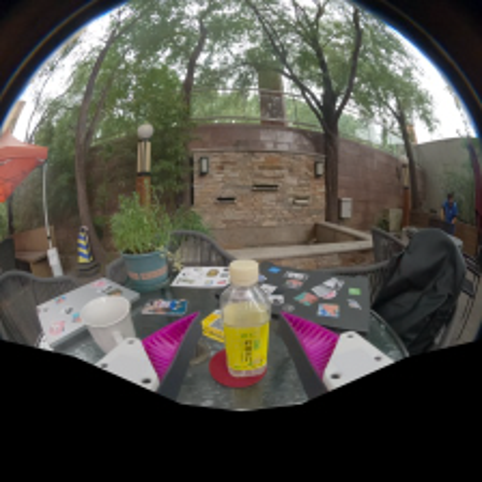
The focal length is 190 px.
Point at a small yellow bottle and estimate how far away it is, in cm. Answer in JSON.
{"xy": [244, 306], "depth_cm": 18.4}
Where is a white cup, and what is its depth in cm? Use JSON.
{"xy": [108, 319], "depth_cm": 23.8}
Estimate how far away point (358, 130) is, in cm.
327.0
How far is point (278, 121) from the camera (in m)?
3.205
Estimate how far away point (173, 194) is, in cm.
305.2
